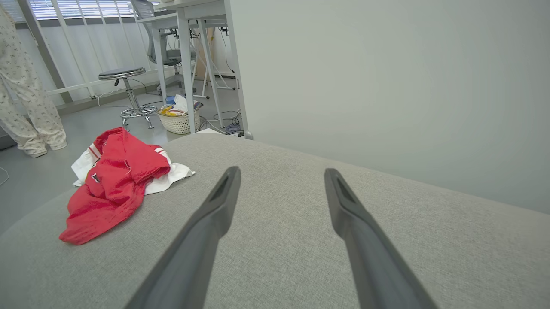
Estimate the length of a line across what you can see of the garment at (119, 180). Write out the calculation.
Real size: about 20.9 cm
Edges: (89, 241), (140, 140)
Size in pixels = sqrt((140 - 89)^2 + (241 - 140)^2) = 113 px
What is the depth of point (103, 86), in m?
2.493
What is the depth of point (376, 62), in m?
0.503
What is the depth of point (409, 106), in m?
0.504
